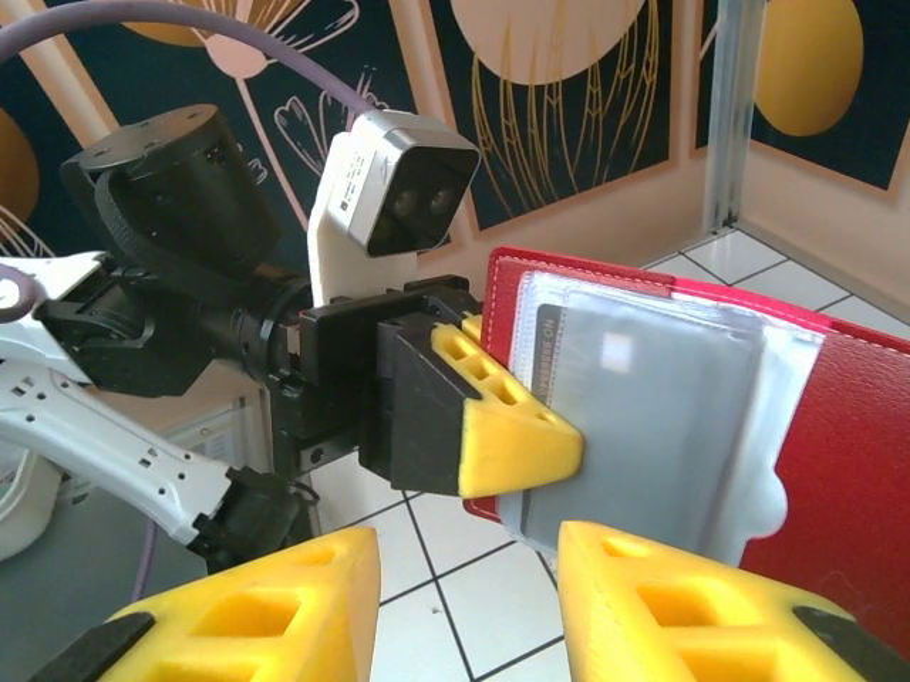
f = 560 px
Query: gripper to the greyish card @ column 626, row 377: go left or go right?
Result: right
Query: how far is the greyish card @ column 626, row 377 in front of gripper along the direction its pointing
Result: 7.1 cm
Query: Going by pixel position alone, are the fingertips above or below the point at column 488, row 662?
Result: above
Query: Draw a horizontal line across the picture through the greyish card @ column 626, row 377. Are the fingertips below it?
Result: yes
